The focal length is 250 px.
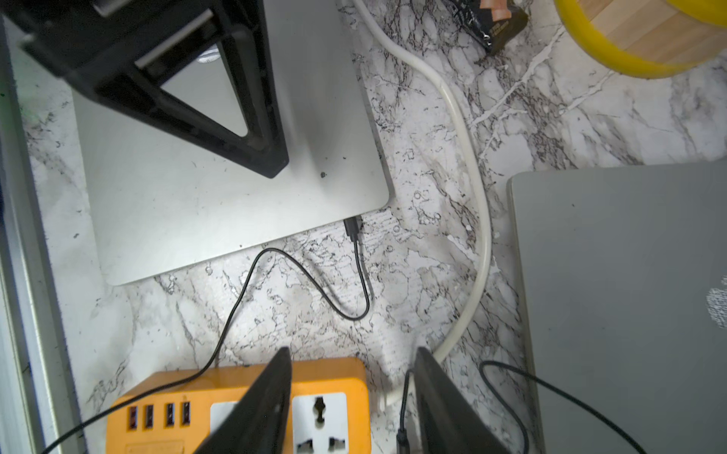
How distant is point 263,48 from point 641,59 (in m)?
0.299

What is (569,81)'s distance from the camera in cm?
22.0

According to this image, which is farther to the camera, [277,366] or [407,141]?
[407,141]

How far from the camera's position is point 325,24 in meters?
0.208

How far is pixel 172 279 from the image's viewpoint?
0.188 meters

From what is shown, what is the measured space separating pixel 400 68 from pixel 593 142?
17.4 cm

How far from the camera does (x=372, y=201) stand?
0.189m

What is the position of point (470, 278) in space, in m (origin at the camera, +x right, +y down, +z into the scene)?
(0.090, 0.042, 0.200)

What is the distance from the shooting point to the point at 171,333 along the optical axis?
0.185 metres

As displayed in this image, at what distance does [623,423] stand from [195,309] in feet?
1.059

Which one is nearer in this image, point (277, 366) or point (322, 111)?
point (277, 366)

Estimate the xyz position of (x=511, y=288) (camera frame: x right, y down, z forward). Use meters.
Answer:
(0.122, 0.049, 0.199)

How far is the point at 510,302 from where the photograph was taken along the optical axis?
0.651 ft

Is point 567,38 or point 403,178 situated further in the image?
point 567,38

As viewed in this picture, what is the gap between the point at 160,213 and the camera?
180mm

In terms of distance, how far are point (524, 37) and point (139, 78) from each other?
281mm

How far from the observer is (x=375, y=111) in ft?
0.688
